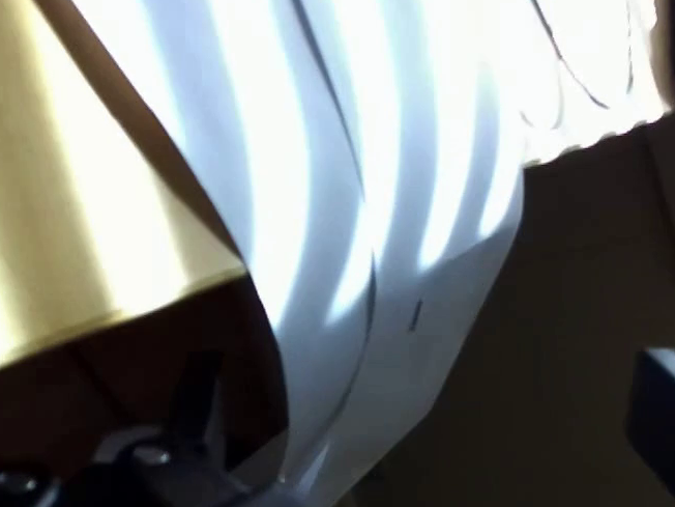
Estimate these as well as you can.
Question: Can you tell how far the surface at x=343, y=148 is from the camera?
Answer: 0.158 m

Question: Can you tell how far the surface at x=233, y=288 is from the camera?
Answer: 0.136 m

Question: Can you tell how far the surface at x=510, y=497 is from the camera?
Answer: 0.982 m

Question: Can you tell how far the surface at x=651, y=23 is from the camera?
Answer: 0.321 m

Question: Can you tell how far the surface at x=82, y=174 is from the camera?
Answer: 0.111 m

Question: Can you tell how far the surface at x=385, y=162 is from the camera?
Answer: 0.167 m

